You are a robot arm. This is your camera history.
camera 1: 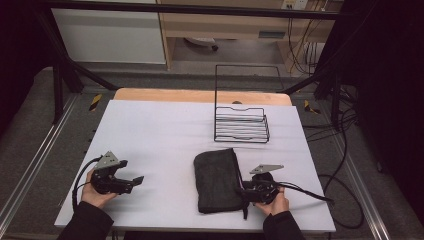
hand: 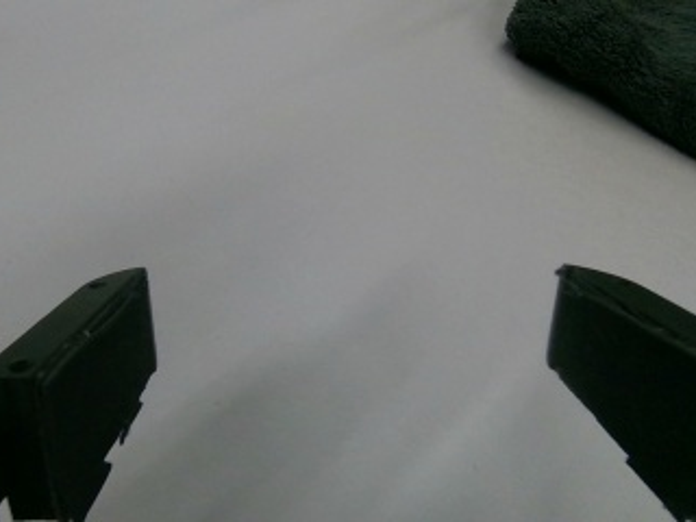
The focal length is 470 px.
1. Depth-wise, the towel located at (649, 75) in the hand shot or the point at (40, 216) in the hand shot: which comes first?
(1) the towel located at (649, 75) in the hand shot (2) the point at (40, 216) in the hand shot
2
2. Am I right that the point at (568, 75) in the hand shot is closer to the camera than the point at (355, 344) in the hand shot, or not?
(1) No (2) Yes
1
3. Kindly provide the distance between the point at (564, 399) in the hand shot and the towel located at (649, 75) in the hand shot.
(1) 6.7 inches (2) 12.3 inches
1
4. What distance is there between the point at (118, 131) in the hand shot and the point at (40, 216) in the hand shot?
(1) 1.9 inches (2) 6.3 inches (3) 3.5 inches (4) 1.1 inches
1
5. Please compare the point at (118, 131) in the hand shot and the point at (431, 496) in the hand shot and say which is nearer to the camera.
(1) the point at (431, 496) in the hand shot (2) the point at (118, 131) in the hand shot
1
